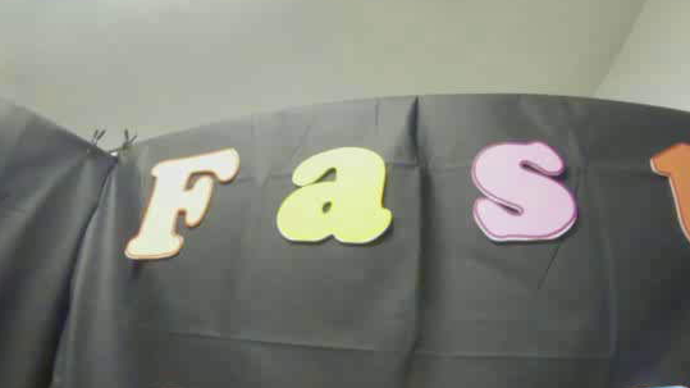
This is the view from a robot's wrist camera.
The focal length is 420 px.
Input: Distance of the surface at (576, 249) from the lens, in m?
Output: 0.634
Input: Distance of the surface at (517, 286) from the lens, in m?
Output: 0.620
Input: Distance of the surface at (183, 187) from the lens, in m?
Output: 0.958
Input: Distance of the surface at (444, 165) from the lens, in m?
Output: 0.804
Input: Distance of the surface at (409, 187) from the lens, in m?
Output: 0.787
